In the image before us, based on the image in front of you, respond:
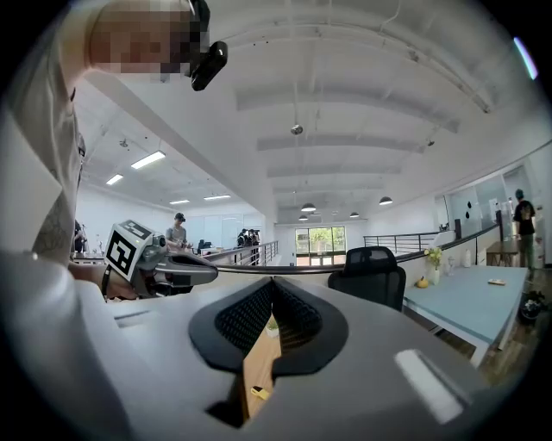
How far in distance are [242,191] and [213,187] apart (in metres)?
4.077

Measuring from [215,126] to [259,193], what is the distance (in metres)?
2.626

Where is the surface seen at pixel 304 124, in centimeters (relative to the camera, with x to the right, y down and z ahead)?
(72.6, -221.8, 271.5)

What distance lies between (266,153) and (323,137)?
1745mm

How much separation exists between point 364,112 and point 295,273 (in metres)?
3.557

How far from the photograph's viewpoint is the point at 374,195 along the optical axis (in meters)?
5.850

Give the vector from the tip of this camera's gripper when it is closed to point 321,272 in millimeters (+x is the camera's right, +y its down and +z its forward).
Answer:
(332, 339, 735)

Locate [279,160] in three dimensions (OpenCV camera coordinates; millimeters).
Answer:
(177, -1898, 4212)

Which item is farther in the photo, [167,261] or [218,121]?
[218,121]

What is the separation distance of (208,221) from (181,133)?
5892 millimetres

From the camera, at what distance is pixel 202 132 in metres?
1.287

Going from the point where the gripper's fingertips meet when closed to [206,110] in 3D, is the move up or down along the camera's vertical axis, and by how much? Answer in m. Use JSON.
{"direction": "up", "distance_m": 1.430}

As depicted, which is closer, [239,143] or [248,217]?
[239,143]

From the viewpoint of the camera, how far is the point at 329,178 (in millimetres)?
5146

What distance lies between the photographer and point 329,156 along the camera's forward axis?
3.923 m

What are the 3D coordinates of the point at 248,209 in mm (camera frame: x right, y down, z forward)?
(-1214, -324, 6056)

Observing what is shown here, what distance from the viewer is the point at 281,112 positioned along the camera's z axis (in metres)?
2.377

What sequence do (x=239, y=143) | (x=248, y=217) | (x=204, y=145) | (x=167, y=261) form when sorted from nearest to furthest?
1. (x=167, y=261)
2. (x=204, y=145)
3. (x=239, y=143)
4. (x=248, y=217)

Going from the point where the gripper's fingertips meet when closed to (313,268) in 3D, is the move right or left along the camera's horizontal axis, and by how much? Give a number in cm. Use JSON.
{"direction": "right", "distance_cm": 28.9}

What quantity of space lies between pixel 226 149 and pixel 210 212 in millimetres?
5093

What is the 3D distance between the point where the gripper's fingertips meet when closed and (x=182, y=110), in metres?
1.653

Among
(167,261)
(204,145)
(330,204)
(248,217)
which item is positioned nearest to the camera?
(167,261)

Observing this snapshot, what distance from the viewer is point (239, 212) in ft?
19.971

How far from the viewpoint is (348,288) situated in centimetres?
69.3

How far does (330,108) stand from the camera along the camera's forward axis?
218.2cm

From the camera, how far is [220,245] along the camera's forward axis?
5.910 meters

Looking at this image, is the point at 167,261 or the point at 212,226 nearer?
the point at 167,261
